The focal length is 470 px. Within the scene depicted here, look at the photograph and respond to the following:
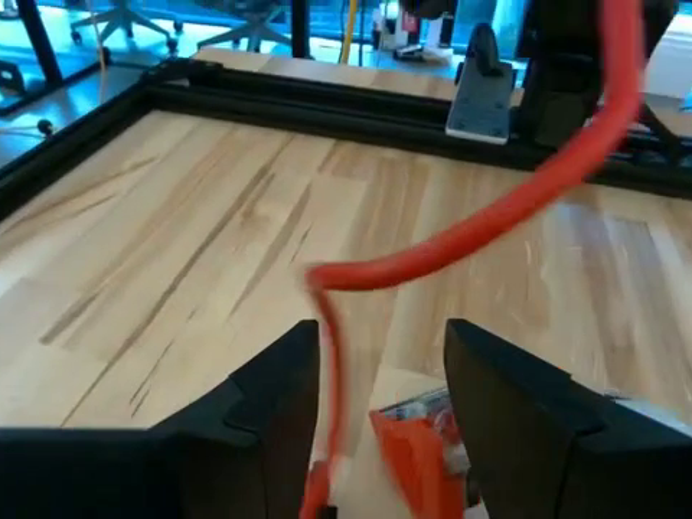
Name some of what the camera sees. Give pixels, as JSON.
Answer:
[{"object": "thin red wire", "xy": [472, 237]}]

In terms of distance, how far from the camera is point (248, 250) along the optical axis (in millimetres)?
301

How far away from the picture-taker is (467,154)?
1.284 feet

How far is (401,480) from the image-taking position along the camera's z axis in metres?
0.185

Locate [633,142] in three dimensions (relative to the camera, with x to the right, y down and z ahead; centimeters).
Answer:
(23.8, -9.8, 39.3)

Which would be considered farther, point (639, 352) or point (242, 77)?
point (242, 77)

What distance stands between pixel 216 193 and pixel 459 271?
7.23 inches

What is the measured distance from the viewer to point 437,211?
342mm

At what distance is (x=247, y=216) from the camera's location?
328 millimetres

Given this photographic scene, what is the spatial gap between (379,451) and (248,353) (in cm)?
8.3

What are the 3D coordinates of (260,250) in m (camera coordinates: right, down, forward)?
(-0.056, -0.006, 0.302)

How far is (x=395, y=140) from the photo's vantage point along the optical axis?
1.324 feet

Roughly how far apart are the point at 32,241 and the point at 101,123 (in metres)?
0.144

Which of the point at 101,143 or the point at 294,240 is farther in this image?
the point at 101,143

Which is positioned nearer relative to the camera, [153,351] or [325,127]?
[153,351]

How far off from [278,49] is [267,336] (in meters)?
2.698

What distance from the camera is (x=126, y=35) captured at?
9.346ft

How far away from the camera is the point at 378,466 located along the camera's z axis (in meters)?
0.200
